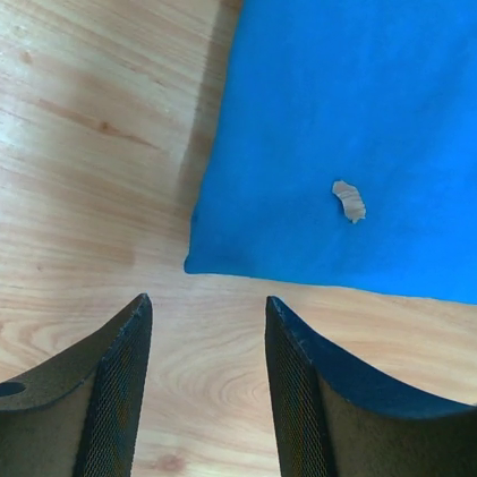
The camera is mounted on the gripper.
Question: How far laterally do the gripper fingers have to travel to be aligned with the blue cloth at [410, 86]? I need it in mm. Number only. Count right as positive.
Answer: 68

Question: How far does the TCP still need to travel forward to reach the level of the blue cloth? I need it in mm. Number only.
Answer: 57

